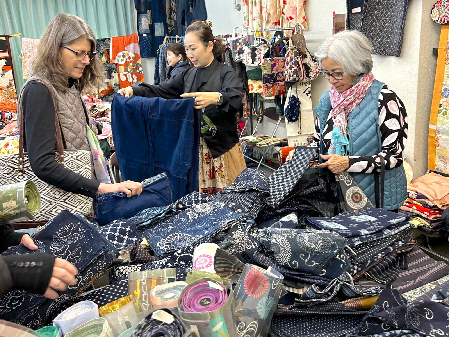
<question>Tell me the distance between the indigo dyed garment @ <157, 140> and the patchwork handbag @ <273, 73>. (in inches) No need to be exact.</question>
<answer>Around 80 inches.</answer>
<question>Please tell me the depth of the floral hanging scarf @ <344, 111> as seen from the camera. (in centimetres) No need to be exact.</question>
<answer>Depth: 231 centimetres.</answer>
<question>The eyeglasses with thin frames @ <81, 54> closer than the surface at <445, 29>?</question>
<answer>Yep.</answer>
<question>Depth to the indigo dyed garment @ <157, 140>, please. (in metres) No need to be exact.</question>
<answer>Close to 2.39 metres.</answer>
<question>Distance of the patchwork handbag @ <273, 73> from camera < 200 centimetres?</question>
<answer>Nope.</answer>
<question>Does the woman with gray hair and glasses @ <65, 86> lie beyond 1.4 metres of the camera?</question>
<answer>Yep.</answer>
